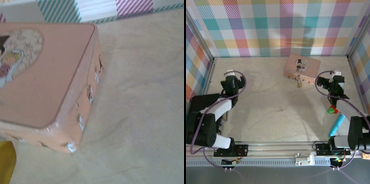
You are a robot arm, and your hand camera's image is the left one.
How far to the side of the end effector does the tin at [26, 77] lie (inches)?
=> left: 3.9 in
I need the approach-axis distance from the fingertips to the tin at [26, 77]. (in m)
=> 0.143 m
